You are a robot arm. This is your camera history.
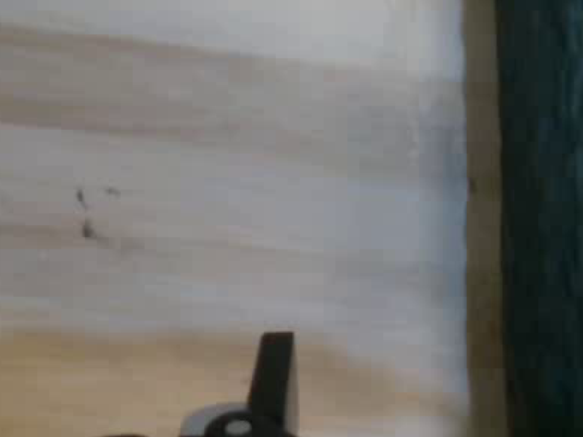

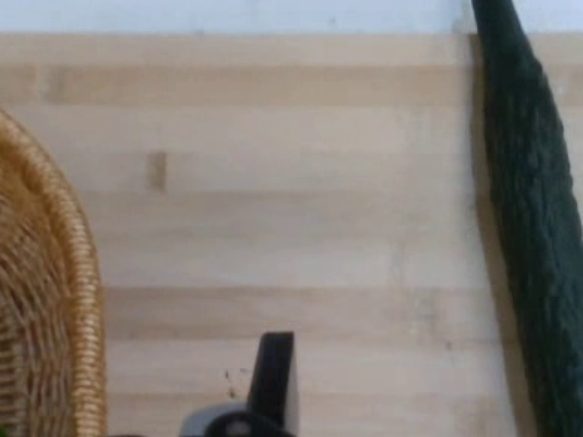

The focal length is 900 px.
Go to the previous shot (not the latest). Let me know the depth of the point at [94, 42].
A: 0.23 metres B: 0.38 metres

A

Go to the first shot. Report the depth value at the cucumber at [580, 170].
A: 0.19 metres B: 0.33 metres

A

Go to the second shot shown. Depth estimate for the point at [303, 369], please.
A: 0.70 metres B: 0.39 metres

B

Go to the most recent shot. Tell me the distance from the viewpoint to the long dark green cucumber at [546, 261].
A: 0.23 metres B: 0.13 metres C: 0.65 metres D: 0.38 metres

D

